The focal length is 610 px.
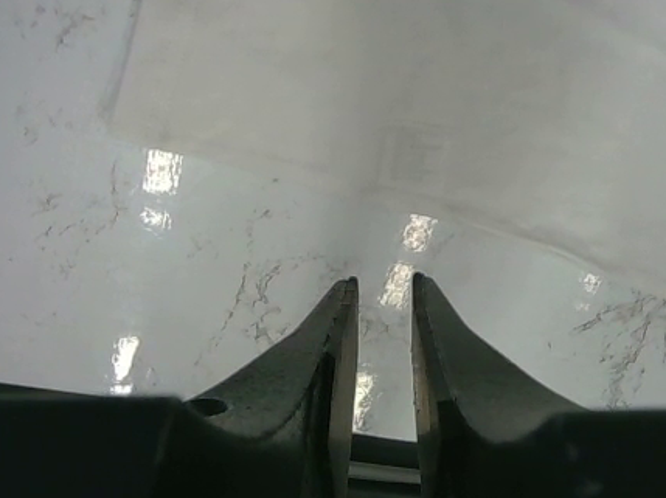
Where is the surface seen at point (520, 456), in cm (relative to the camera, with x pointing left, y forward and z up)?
(-1.4, 4.3, -1.5)

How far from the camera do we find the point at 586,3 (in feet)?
0.793

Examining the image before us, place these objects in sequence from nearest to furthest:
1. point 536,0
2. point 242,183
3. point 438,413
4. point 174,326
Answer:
1. point 438,413
2. point 536,0
3. point 242,183
4. point 174,326

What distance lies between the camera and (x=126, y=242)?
0.283 meters

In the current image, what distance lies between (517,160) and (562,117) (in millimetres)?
28

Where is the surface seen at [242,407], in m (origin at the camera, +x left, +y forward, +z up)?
(0.011, 0.075, -0.019)

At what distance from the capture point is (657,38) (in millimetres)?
250

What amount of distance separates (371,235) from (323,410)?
0.667 ft

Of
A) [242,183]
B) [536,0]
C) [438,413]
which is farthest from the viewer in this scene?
[242,183]

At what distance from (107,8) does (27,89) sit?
0.154 feet

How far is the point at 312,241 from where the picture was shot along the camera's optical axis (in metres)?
0.287

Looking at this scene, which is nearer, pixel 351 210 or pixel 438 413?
pixel 438 413

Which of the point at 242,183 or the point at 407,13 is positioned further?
the point at 242,183

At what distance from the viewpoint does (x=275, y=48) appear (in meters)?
0.246

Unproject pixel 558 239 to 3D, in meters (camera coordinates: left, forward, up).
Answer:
(-0.112, 0.294, 0.005)

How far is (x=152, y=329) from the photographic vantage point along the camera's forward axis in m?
0.305

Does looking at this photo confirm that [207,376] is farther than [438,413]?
Yes

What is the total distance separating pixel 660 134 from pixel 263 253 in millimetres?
195

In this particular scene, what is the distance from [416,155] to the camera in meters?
0.270

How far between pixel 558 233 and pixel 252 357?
0.543ft

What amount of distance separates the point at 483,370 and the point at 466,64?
0.192m

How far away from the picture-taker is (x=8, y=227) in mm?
276

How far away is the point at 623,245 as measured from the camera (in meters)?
0.298
